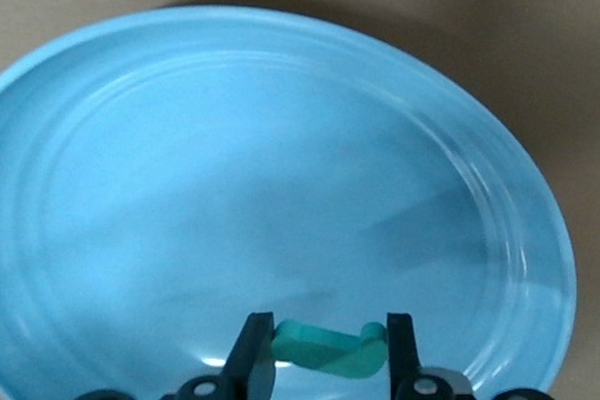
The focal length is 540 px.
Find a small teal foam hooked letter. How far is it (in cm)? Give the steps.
Pixel: (330, 349)
Edge pixels: (328, 373), (330, 329)
Size in pixels = sqrt((330 - 328)**2 + (373 - 329)**2) = 44 px
True size ~ 1.2 cm
Depth = focal length * true size / size in pixels = 540 * 1.2 / 44 = 14.7 cm
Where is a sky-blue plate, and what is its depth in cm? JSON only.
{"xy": [190, 202], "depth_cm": 17.2}
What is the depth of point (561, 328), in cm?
16.6
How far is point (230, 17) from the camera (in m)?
0.13
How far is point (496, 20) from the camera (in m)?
0.15
